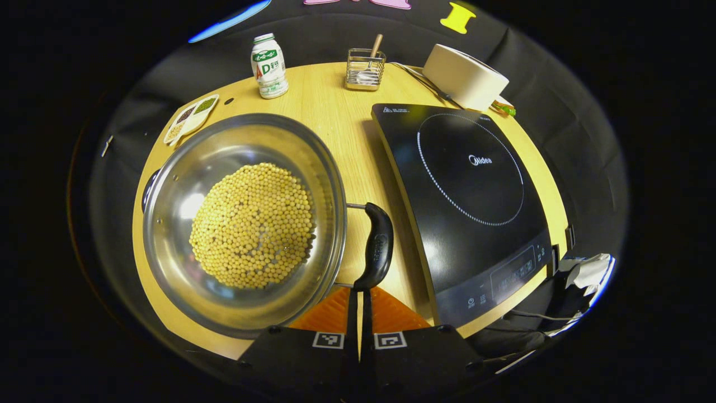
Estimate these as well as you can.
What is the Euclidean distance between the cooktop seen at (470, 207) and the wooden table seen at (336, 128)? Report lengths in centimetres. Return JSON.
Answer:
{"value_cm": 23.7}
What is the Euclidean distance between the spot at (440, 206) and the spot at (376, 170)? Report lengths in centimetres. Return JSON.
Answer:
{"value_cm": 10.7}
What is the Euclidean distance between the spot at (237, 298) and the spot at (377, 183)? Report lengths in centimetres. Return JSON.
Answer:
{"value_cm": 24.6}
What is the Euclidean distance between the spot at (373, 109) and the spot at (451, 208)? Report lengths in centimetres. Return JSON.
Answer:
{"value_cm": 18.0}
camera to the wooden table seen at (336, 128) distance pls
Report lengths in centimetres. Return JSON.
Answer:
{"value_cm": 26.7}
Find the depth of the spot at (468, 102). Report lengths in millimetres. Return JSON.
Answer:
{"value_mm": 293}
